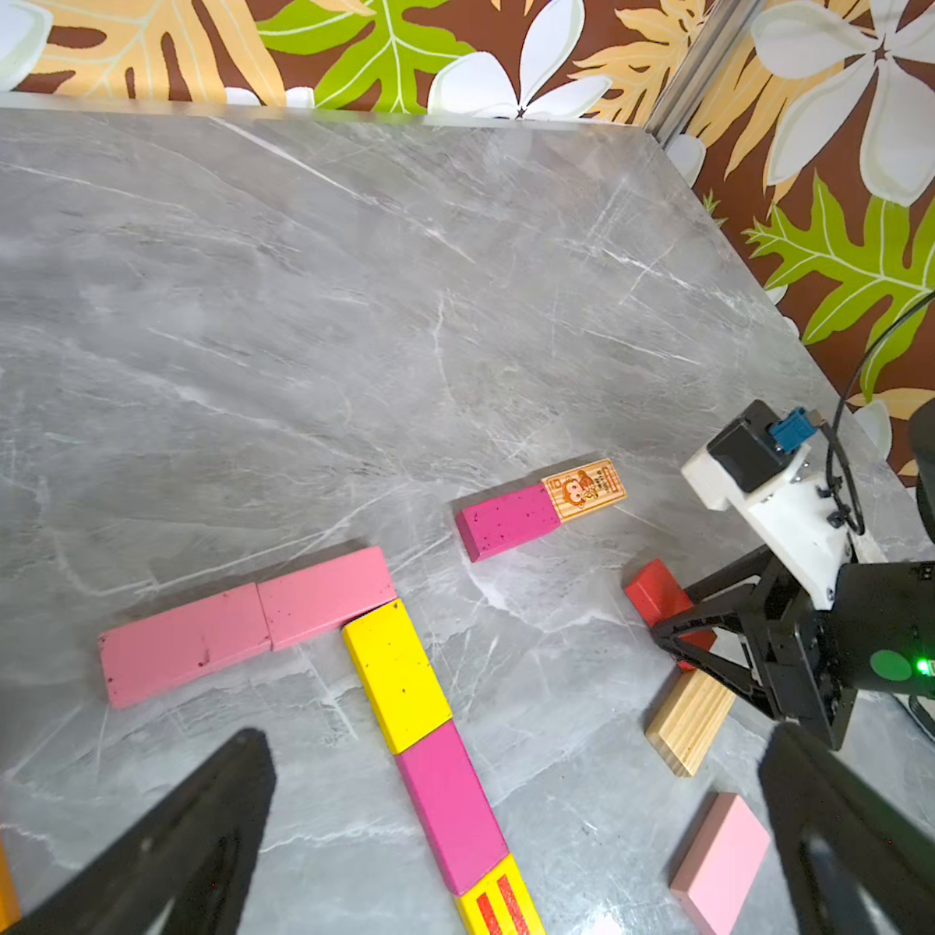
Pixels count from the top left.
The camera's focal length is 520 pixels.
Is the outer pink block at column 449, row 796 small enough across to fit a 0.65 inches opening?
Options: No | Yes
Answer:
No
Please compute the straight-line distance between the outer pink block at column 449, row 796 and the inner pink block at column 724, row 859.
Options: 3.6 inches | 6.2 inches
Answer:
6.2 inches
